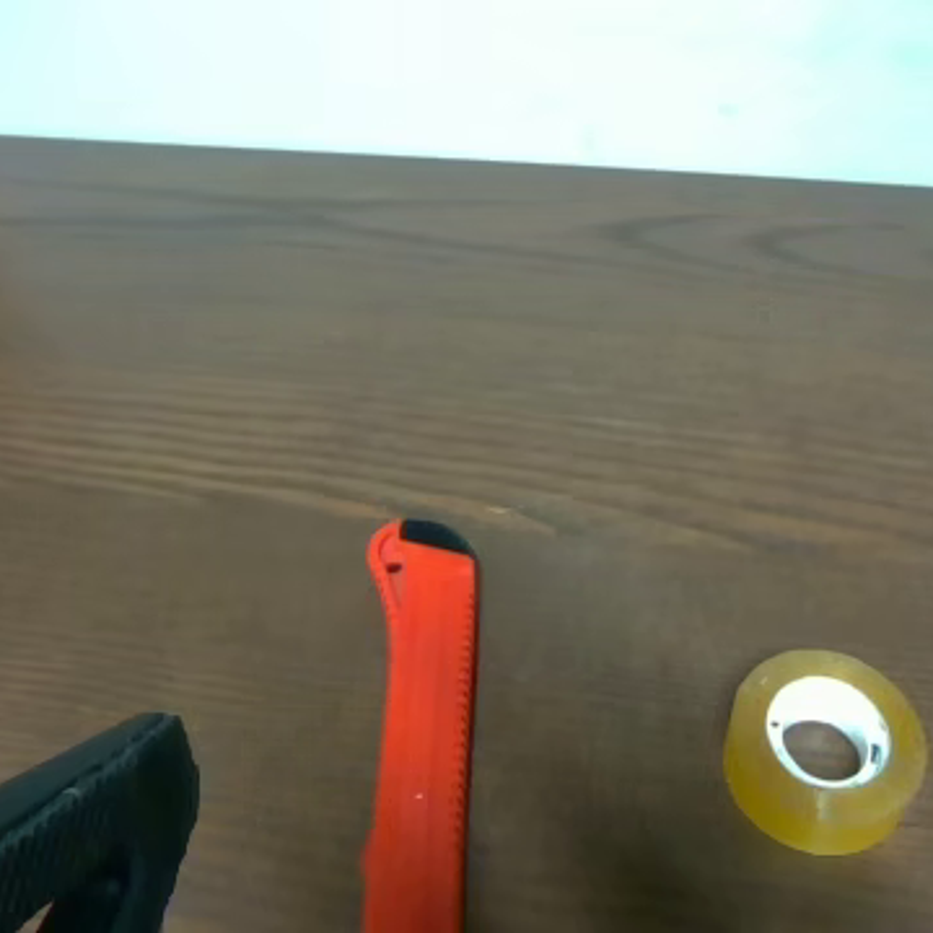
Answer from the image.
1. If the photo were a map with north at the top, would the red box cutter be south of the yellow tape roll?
no
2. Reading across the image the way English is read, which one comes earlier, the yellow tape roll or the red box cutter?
the red box cutter
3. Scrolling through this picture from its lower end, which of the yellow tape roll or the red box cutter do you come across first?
the yellow tape roll
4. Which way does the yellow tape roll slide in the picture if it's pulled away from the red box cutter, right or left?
right
